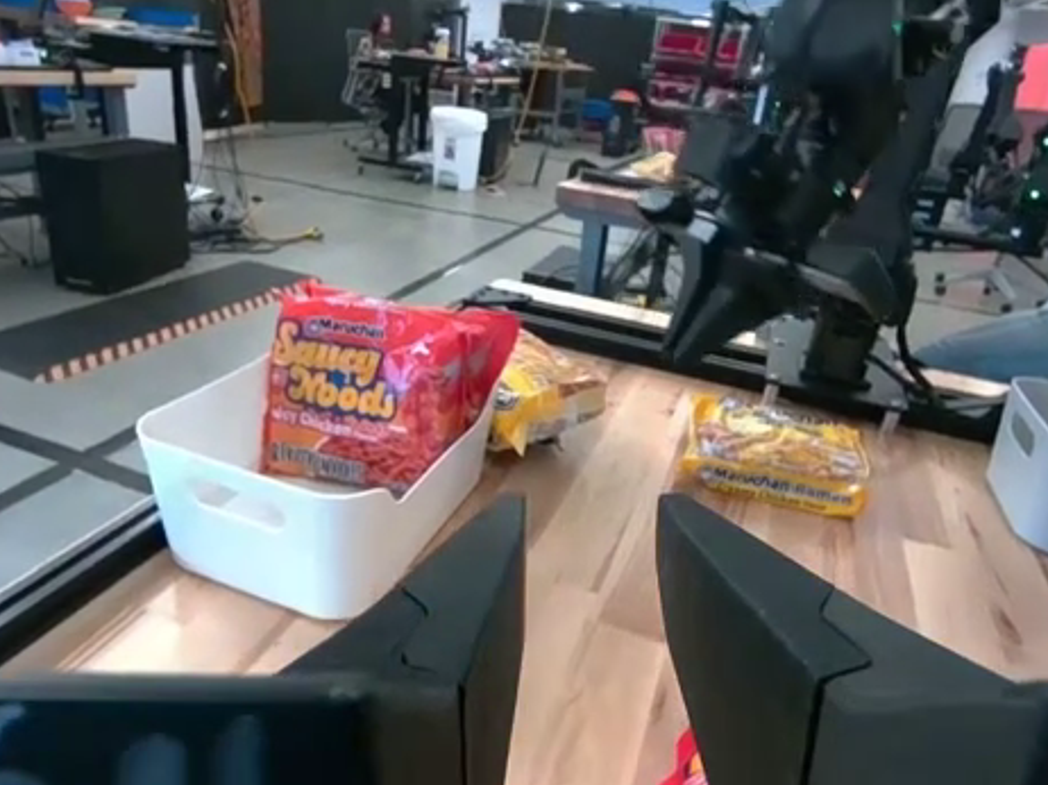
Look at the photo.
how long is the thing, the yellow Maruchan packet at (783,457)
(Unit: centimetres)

12.6

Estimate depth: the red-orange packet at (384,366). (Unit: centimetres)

43.8

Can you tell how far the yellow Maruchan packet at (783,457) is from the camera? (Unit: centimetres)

52.7

